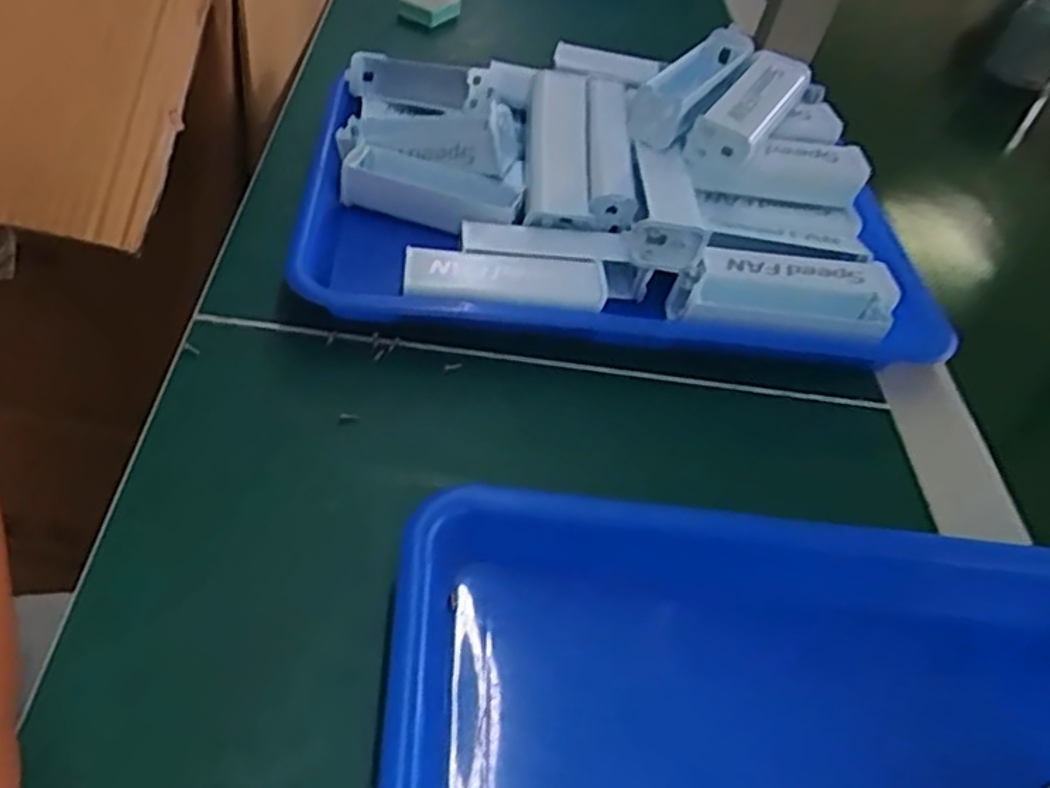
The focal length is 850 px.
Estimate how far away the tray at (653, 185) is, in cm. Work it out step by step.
Edge pixels: (285, 278), (954, 329)
Physical span: about 38.8 cm
Span in the image = sqrt((954 - 285)^2 + (329 - 278)^2) = 671 px
Distance from the camera = focal length * physical span / span in the image = 850 * 38.8 / 671 = 49.2 cm
